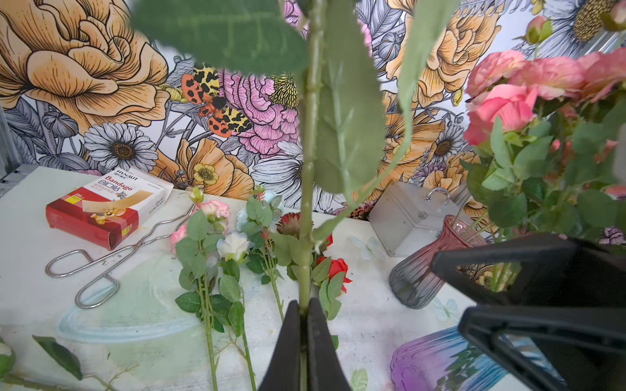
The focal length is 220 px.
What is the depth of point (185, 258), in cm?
38.4
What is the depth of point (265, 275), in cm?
43.0
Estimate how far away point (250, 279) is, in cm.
43.1
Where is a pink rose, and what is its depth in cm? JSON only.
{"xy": [499, 65], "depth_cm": 31.3}
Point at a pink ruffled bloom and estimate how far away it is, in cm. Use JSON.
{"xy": [507, 102], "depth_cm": 26.8}
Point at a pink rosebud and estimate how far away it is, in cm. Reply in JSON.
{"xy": [179, 234], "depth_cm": 38.8}
